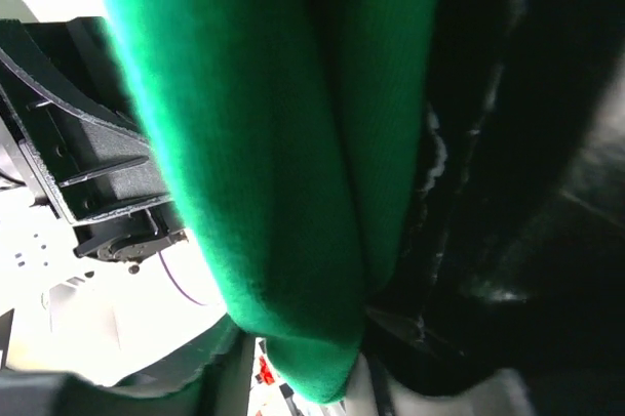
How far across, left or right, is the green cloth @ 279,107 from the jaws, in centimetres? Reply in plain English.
Roughly 0.1 centimetres left for the green cloth @ 279,107.
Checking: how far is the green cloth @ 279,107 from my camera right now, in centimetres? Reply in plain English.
Looks like 5.4 centimetres.
